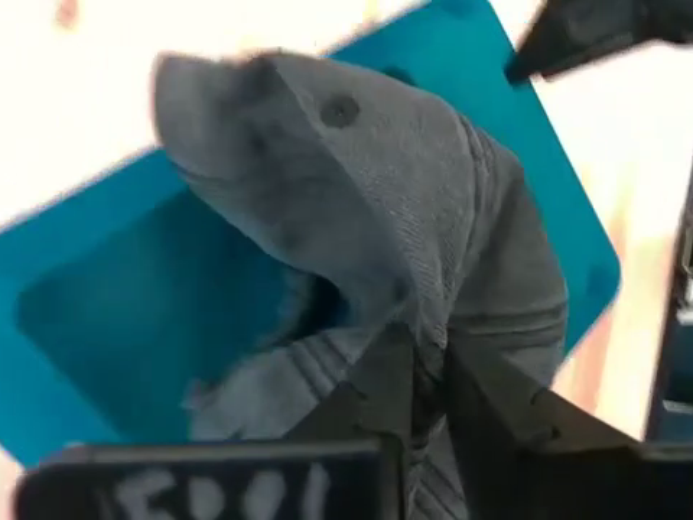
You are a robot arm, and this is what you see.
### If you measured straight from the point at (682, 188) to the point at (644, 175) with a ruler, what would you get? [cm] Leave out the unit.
5.3

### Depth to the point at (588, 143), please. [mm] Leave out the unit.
324

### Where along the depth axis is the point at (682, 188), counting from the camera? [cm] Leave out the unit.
37.3

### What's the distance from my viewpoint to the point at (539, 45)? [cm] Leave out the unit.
18.9

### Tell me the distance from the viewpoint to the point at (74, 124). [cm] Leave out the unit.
19.7

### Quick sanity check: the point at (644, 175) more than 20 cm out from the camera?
yes

